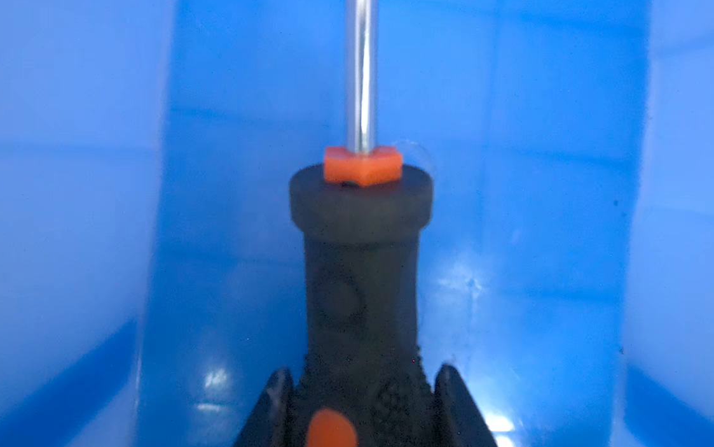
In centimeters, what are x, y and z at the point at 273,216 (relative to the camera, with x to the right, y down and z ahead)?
(-2.2, -0.2, 11.4)

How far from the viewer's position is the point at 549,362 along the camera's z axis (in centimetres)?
12.3

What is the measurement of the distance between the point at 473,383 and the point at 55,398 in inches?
3.79

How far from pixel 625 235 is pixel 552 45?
52 millimetres

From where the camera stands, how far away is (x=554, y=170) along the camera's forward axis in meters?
0.112

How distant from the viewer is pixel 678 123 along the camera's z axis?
0.098m

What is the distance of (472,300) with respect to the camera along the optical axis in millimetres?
119

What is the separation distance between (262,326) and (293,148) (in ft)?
0.147

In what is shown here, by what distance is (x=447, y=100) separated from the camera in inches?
4.28

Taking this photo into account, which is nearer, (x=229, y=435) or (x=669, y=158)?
(x=669, y=158)

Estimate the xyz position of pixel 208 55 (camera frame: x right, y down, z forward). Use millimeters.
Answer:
(-38, -40, 106)

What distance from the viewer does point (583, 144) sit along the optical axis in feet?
0.365

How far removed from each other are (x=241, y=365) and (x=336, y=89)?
0.072 meters

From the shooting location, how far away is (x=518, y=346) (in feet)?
0.399

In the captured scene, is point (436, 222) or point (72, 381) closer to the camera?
point (72, 381)

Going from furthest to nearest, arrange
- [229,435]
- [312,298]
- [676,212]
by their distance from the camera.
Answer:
[229,435] > [676,212] > [312,298]

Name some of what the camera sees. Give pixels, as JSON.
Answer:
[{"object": "screwdriver", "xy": [358, 272]}]

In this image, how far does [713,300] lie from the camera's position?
0.093 meters
